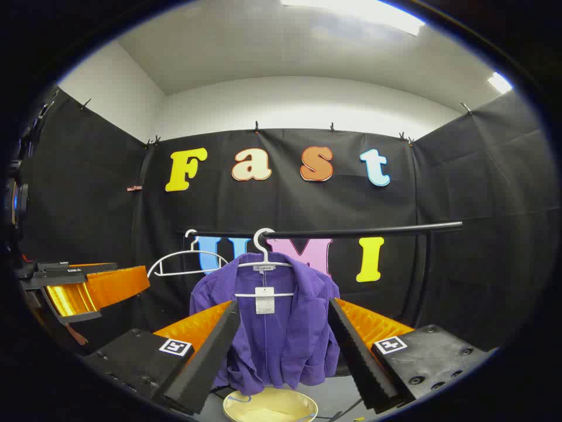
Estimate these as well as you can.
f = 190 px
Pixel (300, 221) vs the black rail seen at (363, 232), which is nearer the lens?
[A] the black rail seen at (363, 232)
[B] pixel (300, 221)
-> [A] the black rail seen at (363, 232)
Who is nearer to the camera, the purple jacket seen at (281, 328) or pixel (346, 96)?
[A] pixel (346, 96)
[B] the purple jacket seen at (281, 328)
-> [B] the purple jacket seen at (281, 328)
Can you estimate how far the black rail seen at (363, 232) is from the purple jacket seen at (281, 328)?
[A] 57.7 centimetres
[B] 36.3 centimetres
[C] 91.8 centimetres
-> [B] 36.3 centimetres
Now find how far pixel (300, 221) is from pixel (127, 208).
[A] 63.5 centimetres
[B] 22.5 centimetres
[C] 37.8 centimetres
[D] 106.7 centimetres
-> [D] 106.7 centimetres
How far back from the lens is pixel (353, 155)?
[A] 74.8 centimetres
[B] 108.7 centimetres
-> [B] 108.7 centimetres
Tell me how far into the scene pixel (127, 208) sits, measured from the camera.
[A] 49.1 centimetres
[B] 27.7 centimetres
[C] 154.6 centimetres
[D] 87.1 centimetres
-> [D] 87.1 centimetres
